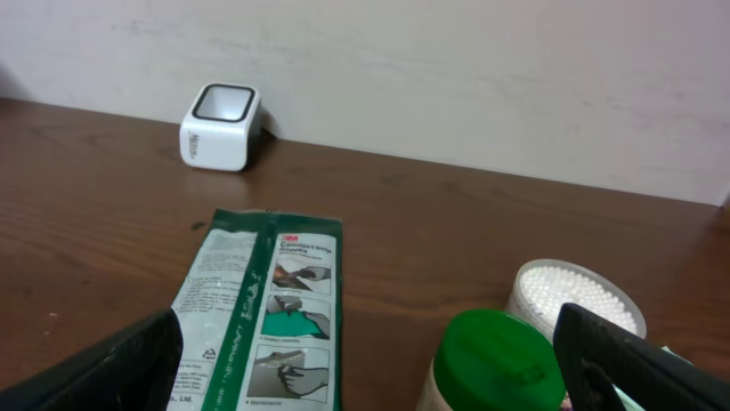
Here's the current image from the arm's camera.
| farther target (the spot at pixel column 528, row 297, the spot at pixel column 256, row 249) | the spot at pixel column 256, row 249 |
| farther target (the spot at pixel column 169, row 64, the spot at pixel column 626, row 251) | the spot at pixel column 169, row 64 |
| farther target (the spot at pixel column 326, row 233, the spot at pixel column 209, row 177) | the spot at pixel column 209, row 177 |
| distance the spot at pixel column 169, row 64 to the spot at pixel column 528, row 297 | 60.5 centimetres |
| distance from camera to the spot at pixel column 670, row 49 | 50.0 centimetres |
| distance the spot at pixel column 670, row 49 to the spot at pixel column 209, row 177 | 64.6 centimetres |
